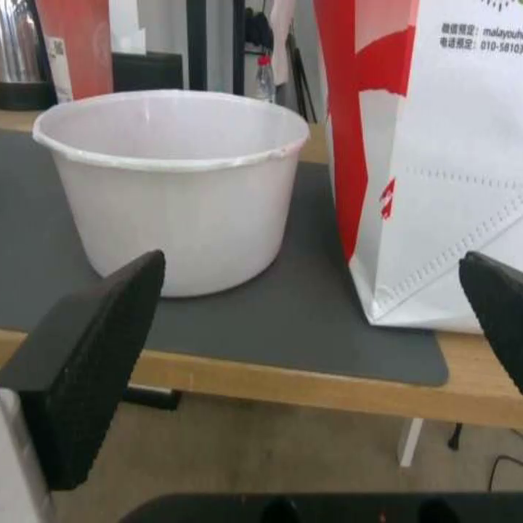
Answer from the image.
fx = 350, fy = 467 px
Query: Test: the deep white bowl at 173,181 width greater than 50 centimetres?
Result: No.
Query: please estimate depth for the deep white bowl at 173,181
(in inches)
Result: ~10.4 inches.
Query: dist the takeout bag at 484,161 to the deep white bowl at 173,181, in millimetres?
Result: ~239 millimetres.
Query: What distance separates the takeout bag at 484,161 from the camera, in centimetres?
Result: ~27.1 centimetres.
